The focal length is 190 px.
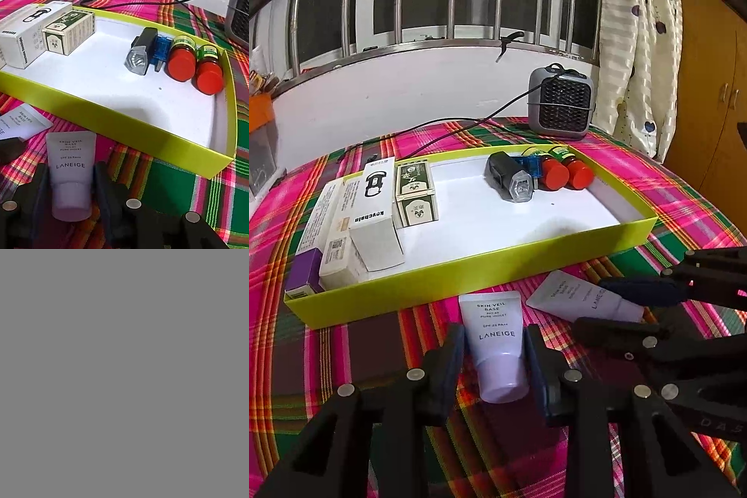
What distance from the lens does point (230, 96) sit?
156 mm

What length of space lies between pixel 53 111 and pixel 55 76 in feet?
0.160

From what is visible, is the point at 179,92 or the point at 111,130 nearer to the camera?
the point at 111,130

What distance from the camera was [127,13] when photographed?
0.296m

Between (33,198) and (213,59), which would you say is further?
(213,59)

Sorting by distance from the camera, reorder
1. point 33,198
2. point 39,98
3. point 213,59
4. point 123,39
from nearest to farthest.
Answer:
point 33,198 → point 39,98 → point 213,59 → point 123,39

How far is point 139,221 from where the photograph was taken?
0.071 m

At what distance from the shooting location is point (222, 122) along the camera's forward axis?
155 mm

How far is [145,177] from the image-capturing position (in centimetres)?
13.3

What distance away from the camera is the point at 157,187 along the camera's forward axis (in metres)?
0.130

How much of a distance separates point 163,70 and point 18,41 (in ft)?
0.495

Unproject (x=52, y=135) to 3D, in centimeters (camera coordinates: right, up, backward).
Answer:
(-4.9, -0.8, -12.8)

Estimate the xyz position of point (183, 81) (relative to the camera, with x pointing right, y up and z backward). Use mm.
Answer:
(62, 43, -191)

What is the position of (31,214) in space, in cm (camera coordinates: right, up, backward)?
(-3.7, -3.9, -6.9)

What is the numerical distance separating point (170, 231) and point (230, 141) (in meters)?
0.086

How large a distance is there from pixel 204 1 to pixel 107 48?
0.532 meters

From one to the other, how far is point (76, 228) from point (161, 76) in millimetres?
158

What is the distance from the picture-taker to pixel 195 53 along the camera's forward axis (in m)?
0.188

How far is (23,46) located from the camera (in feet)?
0.530

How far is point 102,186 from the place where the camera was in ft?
0.308

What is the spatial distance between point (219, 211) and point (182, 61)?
133 mm

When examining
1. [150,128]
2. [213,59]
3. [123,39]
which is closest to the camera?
[150,128]

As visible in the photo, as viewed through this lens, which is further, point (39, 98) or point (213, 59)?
point (213, 59)
